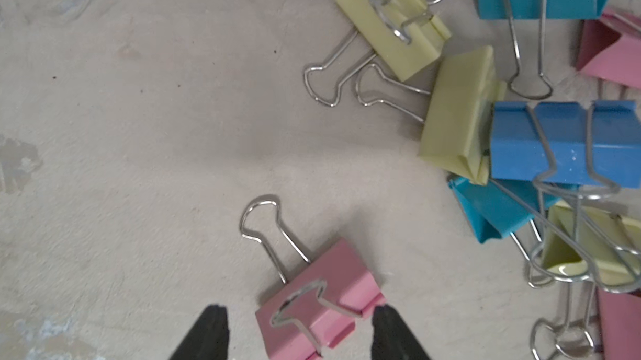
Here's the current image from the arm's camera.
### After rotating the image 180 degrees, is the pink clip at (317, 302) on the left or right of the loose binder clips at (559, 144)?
right

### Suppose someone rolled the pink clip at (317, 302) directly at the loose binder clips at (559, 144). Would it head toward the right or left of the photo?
right

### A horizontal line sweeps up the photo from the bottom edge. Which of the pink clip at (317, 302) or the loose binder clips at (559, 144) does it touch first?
the pink clip

